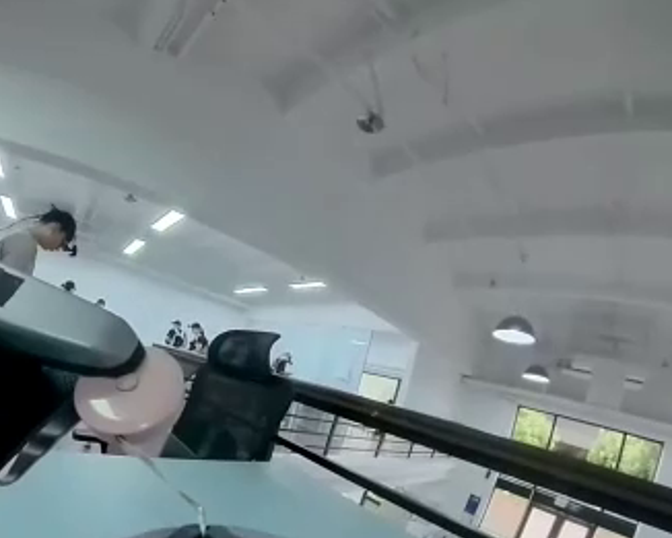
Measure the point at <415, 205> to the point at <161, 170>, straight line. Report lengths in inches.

129.0 in

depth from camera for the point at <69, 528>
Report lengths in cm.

18.8 cm

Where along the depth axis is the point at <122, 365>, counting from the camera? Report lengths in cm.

9.5 cm

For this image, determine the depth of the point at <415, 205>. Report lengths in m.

4.520 m

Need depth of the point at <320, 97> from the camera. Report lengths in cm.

298.8 cm

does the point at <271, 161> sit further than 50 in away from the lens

Yes

